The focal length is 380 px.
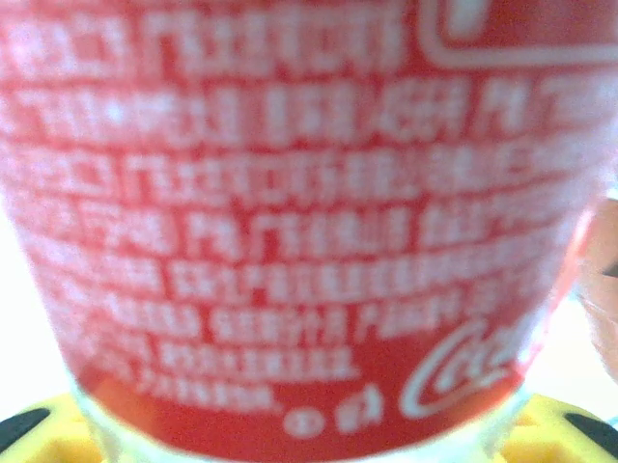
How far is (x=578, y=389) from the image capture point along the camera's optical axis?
15.7 cm

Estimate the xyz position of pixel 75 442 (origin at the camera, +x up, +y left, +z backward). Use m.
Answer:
(-0.032, 0.035, -0.059)

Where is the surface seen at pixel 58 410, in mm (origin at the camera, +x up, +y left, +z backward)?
(-30, 41, -64)

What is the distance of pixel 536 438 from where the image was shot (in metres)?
0.058

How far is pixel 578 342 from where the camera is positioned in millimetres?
150

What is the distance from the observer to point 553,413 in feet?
0.208

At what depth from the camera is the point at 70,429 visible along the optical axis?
0.059m

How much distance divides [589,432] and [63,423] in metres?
0.083

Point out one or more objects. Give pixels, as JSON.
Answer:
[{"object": "cola bottle", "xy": [291, 241]}]

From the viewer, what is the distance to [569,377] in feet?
0.513

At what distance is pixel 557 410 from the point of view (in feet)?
0.212

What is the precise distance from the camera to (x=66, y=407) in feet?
0.213
